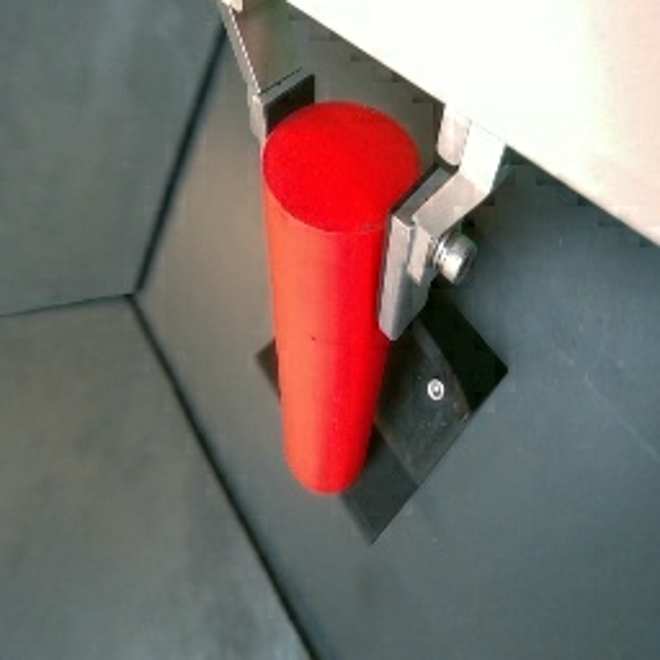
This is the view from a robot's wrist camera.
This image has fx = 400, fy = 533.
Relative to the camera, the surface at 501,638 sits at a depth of 0.234 m.
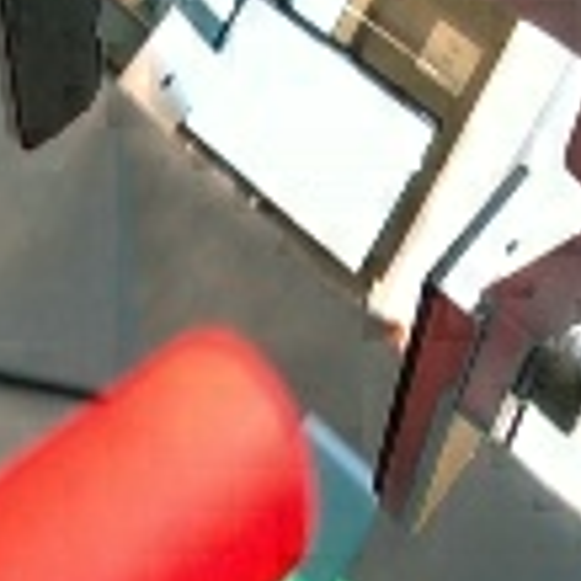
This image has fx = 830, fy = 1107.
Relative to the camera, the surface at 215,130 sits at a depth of 2.825 m.
